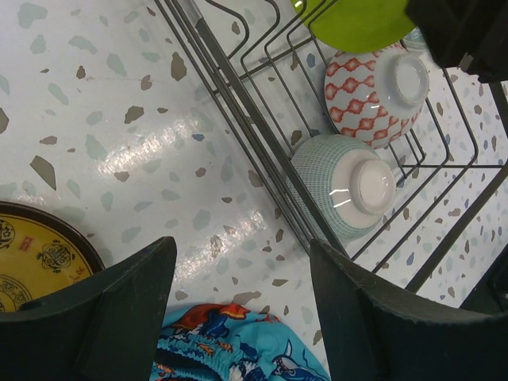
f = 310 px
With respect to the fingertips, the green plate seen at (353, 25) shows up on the right side of the frame.
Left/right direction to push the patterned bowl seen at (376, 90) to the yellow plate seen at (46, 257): left.
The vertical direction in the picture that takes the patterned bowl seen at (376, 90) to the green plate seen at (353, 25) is up.
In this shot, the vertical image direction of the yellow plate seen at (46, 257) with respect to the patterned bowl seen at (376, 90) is down.
